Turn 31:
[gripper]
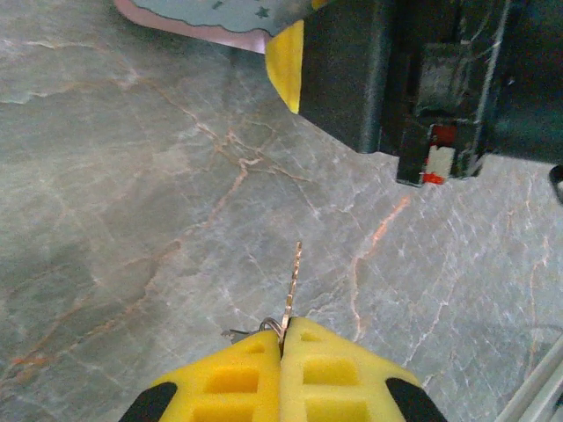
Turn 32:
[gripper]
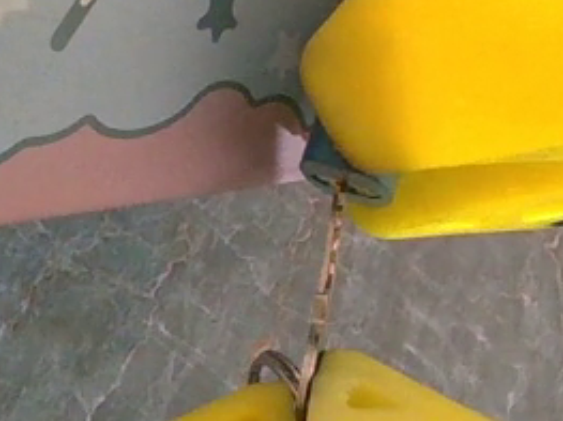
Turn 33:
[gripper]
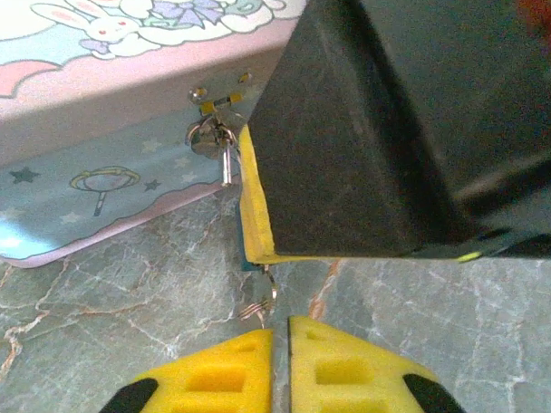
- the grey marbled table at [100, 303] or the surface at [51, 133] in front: the surface at [51, 133]
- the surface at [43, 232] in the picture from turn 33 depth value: 118 millimeters
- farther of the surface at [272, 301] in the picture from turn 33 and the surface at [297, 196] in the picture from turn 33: the surface at [272, 301] in the picture from turn 33
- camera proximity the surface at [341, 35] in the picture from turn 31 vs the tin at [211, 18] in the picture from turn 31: the surface at [341, 35] in the picture from turn 31
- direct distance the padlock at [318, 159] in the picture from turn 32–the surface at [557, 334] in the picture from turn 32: 238 millimeters
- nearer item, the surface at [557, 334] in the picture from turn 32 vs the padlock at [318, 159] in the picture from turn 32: the padlock at [318, 159] in the picture from turn 32
